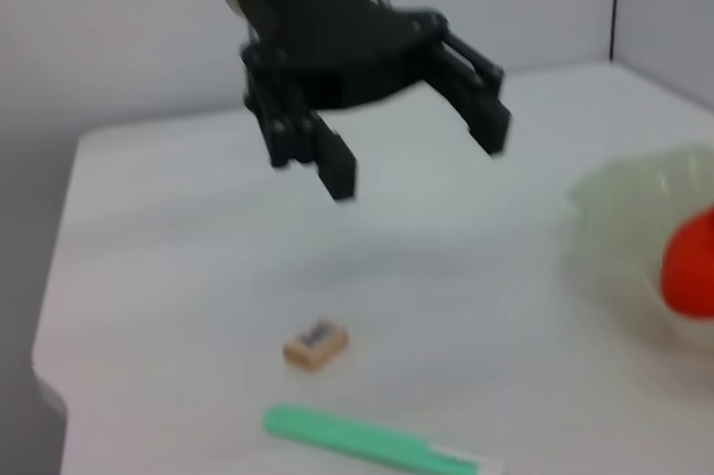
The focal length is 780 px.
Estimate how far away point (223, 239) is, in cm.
58.6
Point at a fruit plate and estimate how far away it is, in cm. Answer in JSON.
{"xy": [632, 203], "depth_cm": 52.9}
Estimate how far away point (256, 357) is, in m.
0.455
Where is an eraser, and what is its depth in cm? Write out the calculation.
Location: (309, 352)
Edges: (292, 364), (340, 326)
Apparent span = √((340 − 292)² + (364 − 326)²) = 61 px
Physical span ≈ 3.4 cm
Distance from the camera = focal length × physical span / apparent span = 780 × 3.4 / 61 = 43.5 cm
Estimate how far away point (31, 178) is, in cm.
82.9
